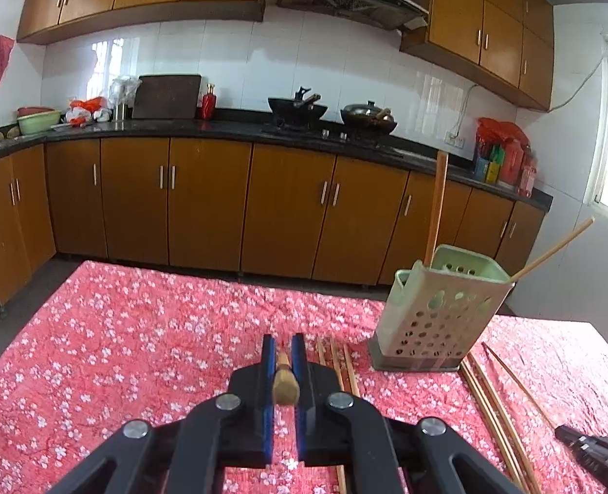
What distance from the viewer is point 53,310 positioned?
28.3cm

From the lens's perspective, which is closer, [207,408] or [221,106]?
[207,408]

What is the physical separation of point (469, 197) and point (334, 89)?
3.386 feet

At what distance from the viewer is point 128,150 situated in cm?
118.6

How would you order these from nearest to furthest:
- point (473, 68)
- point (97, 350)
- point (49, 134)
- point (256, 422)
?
point (256, 422)
point (97, 350)
point (49, 134)
point (473, 68)

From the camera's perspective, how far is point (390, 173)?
139.4 centimetres

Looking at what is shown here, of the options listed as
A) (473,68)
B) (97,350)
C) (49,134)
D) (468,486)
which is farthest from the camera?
(473,68)

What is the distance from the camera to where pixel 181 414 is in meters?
0.22

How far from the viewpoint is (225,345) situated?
31.7 centimetres

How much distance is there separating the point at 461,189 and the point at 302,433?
1675 mm

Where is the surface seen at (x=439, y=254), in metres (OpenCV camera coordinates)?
(0.160, 0.007, 0.327)

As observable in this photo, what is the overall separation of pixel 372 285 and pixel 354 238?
33.1 cm

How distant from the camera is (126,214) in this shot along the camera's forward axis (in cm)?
131.9

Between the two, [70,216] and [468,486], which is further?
[70,216]

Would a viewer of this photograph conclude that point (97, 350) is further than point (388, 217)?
No

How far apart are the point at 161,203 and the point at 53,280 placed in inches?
30.15

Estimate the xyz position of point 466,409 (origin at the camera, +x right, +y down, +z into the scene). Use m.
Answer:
(0.198, 0.188, 0.280)

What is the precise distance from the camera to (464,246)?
5.288 ft

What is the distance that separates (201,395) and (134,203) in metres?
1.34

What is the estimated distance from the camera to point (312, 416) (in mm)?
72

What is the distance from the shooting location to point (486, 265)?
32.2 cm

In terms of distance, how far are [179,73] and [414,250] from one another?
1.78m

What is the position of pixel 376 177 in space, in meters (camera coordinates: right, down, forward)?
(0.349, -0.336, 1.397)
